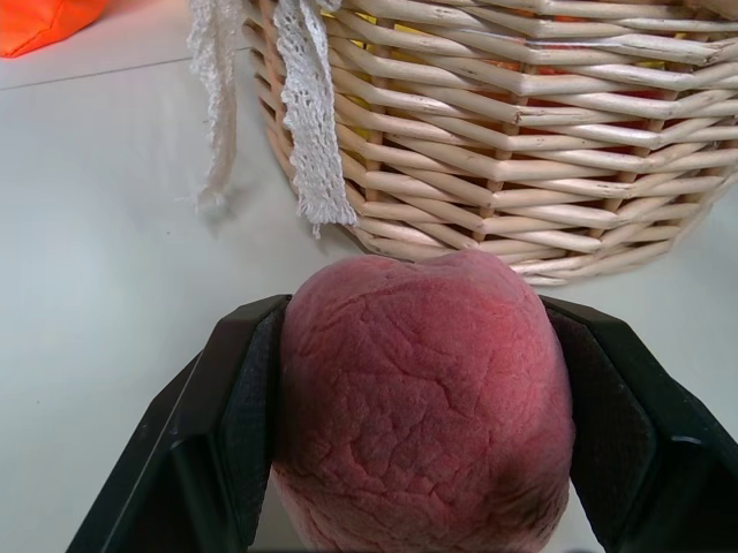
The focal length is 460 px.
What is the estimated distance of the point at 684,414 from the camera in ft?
0.20

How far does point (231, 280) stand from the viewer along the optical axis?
0.502 feet

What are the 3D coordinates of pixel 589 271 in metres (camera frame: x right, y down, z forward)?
(0.073, -0.002, 0.149)

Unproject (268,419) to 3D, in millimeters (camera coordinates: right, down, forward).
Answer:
(-17, 24, 77)

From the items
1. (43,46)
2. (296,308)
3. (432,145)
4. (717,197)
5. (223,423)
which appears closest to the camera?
(223,423)

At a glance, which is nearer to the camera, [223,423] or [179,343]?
[223,423]

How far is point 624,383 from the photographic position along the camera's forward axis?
0.07m

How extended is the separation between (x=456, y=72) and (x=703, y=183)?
0.09m

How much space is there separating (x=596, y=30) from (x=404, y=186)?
2.29 inches

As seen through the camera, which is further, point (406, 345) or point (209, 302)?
point (209, 302)

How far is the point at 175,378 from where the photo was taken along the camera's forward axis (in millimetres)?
69

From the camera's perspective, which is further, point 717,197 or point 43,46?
point 43,46

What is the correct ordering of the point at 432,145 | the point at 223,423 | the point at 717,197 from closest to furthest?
the point at 223,423 < the point at 432,145 < the point at 717,197

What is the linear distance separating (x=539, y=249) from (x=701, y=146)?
49mm

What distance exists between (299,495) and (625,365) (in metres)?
0.06

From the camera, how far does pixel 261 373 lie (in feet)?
0.25

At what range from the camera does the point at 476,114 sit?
109 mm

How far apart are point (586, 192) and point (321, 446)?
0.10 meters

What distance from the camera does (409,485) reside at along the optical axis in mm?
65

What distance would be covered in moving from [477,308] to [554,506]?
0.107 feet

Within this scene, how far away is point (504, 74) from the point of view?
10.0cm

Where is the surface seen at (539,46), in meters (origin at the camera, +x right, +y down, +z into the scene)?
(0.036, -0.048, 0.094)

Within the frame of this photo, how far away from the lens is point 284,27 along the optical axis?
115 millimetres
